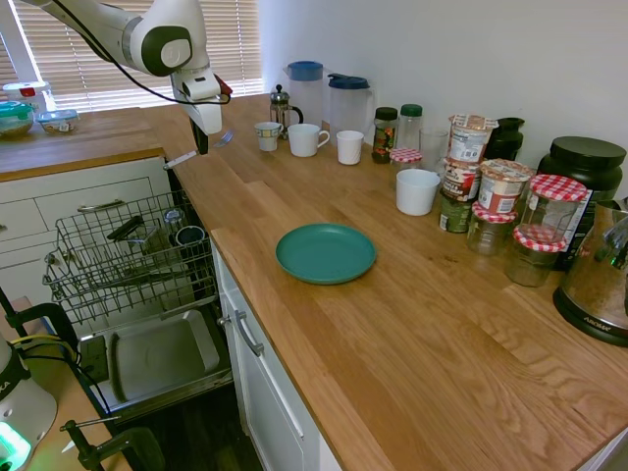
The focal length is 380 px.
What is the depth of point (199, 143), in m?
0.908
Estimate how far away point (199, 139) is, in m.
0.899
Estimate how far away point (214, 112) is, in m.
0.789
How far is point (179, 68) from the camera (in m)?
0.707
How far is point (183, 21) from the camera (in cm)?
69.3
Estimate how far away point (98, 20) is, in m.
0.669
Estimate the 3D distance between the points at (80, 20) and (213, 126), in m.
0.278
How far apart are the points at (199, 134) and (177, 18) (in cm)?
25.9
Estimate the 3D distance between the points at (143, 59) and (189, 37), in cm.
9.9
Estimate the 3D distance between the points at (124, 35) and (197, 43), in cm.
13.4
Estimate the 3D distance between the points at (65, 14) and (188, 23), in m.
0.197
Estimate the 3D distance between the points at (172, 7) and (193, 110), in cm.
20.1
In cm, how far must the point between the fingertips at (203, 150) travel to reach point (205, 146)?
2.0
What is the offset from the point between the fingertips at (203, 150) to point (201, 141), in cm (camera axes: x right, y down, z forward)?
0.6, -1.3, -3.5
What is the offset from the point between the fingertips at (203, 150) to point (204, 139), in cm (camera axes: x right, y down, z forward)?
1.3, -1.8, -3.5
